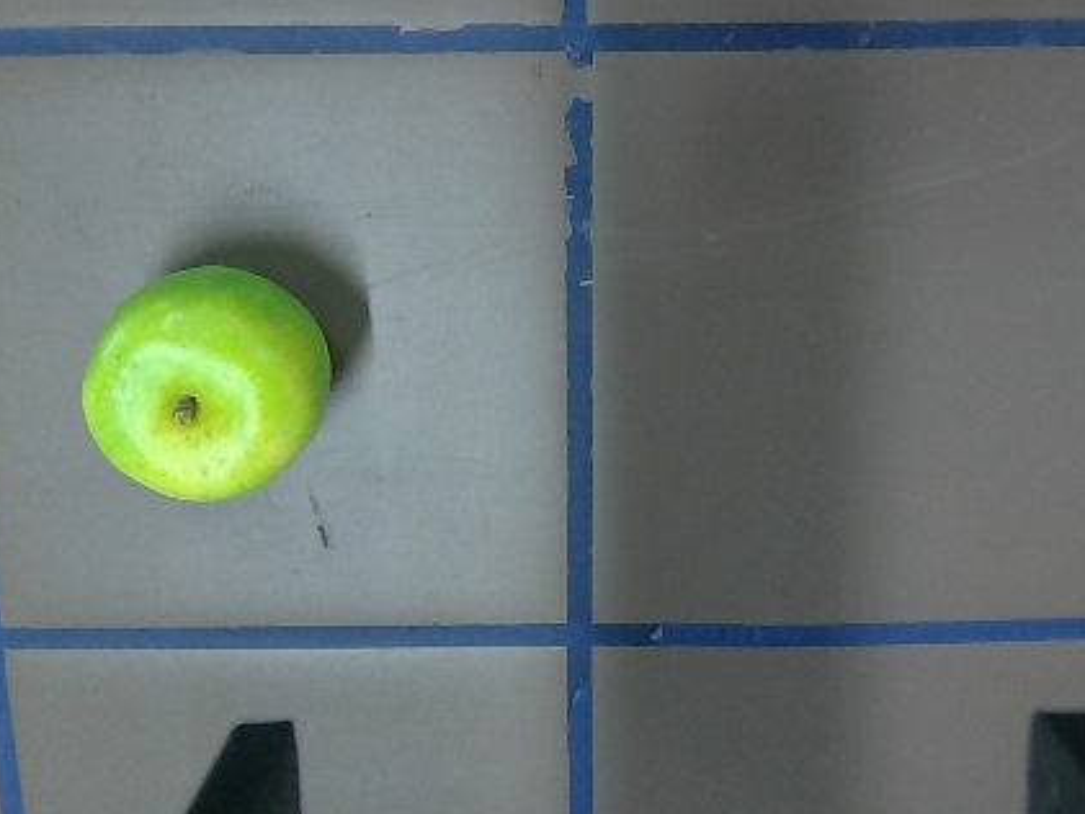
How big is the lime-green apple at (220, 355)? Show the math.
True size ~ 8.0 cm
Opposite edges: (155, 487), (261, 275)
Size in pixels = sqrt((261 - 155)**2 + (487 - 275)**2) = 237 px
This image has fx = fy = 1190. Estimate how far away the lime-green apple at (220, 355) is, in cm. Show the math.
Depth = focal length * true size / size in pixels = 1190 * 8.0 / 237 = 40.2 cm
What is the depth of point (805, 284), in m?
0.450
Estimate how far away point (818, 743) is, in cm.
49.9
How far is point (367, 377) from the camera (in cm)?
45.9
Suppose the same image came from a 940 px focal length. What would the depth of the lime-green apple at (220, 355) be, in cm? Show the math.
Depth = focal length * true size / size in pixels = 940 * 8.0 / 237 = 31.7 cm
